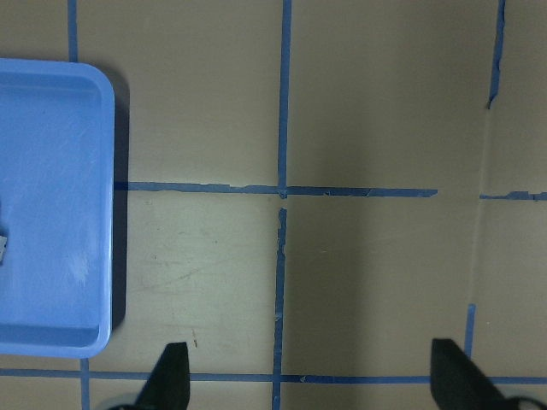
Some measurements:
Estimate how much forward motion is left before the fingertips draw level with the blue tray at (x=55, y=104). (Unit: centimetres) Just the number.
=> 30.3
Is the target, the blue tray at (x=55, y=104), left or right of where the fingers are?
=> left
